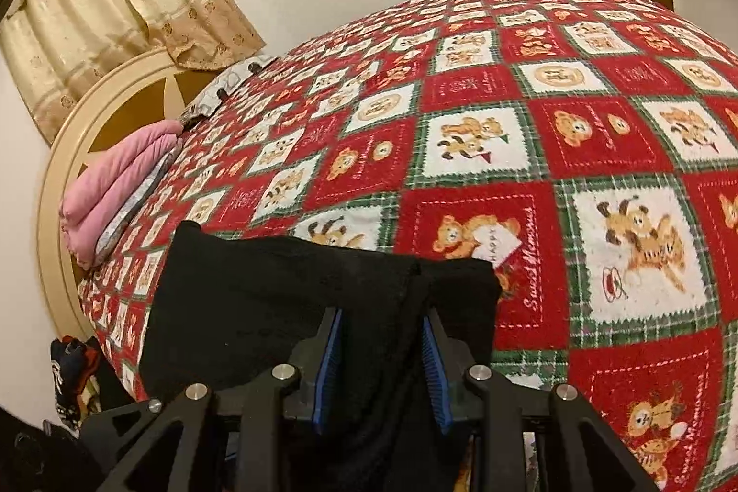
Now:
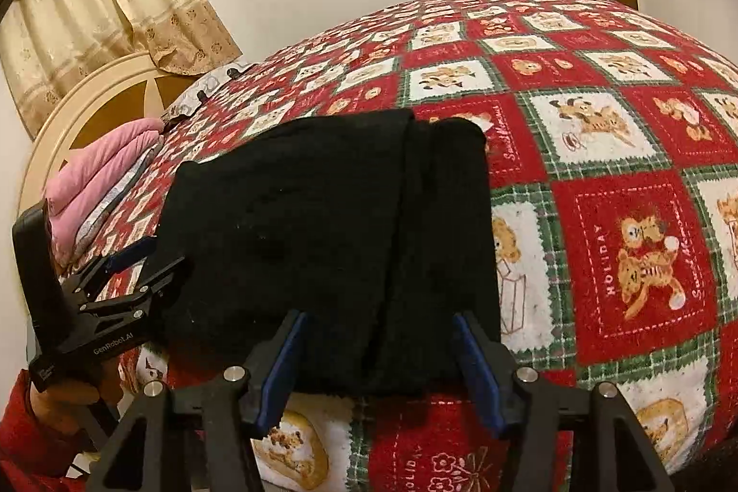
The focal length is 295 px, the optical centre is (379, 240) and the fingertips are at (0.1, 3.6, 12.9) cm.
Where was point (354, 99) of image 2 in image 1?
[362, 156]
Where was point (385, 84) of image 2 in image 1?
[397, 137]
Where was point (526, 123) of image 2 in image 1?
[563, 245]
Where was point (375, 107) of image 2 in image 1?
[382, 180]
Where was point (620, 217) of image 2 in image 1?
[635, 400]
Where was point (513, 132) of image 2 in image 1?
[543, 261]
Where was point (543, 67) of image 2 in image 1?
[594, 131]
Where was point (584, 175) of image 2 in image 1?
[612, 342]
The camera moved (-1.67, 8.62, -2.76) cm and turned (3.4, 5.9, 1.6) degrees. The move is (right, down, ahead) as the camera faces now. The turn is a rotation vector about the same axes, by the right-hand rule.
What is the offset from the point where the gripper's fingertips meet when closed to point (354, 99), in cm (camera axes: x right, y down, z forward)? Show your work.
In image 1: (362, 156)
Lens distortion: too large to triangulate
Estimated depth ≈ 27.7 cm
Right of the camera ≈ -2.5 cm
Down from the camera ≈ -14.4 cm
From the fingertips = (right, down, depth) − fingertips = (-2.5, -14.4, 27.7) − (0.1, 3.6, 12.9) = (-2.6, -18.0, 14.8) cm
Between the fingers? no
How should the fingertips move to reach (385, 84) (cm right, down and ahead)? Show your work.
In image 1: (397, 137)
Lens distortion: too large to triangulate
Estimated depth ≈ 27.4 cm
Right of the camera ≈ 0.6 cm
Down from the camera ≈ -16.1 cm
From the fingertips = (right, down, depth) − fingertips = (0.6, -16.1, 27.4) − (0.1, 3.6, 12.9) = (0.5, -19.7, 14.5) cm
Between the fingers? no
